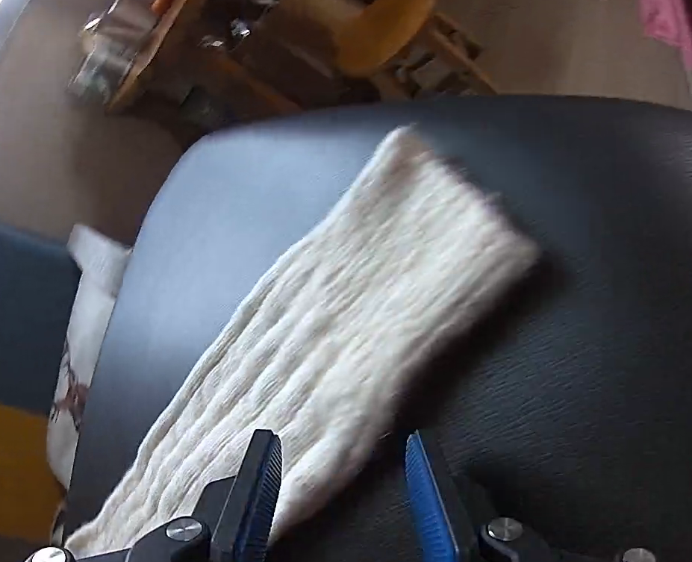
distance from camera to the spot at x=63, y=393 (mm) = 748
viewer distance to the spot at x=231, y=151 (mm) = 330
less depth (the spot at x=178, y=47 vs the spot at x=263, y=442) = spot at x=263, y=442
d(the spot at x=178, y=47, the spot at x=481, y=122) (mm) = 770
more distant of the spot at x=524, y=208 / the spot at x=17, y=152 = spot at x=17, y=152
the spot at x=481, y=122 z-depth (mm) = 167
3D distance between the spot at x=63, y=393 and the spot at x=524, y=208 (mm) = 888
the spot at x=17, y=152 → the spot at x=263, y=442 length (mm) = 1267
